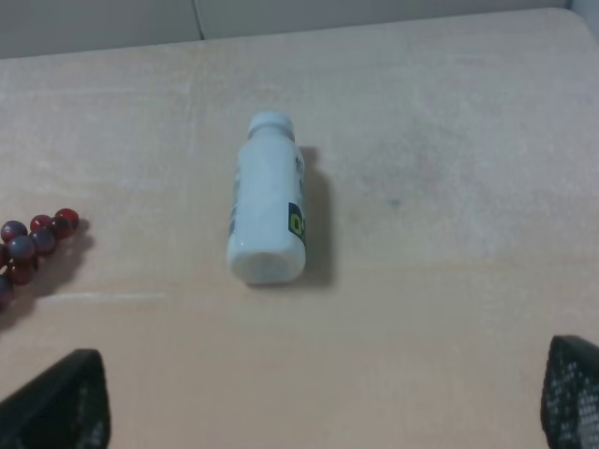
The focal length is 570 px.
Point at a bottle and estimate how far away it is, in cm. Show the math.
Position in the image: (267, 228)
Edge pixels: (234, 197), (302, 197)
Size in pixels = 302 - 234 = 68 px
Physical size: about 5.3 cm
Depth = focal length * physical size / size in pixels = 570 * 5.3 / 68 = 44.4 cm
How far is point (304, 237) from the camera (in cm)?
42.6
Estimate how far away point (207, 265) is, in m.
0.460
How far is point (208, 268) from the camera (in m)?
0.457
